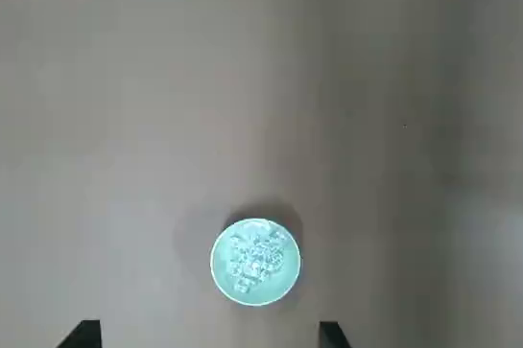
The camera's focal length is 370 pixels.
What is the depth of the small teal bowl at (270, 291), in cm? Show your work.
Physical size ≈ 13.8 cm
Edges: (210, 262), (300, 262)
Apparent size = 300 − 210 = 90 px
Depth = focal length × physical size ÷ apparent size = 370 × 13.8 ÷ 90 = 56.7 cm
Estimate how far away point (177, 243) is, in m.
0.605
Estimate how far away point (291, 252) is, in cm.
57.8
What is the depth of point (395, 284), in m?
0.614
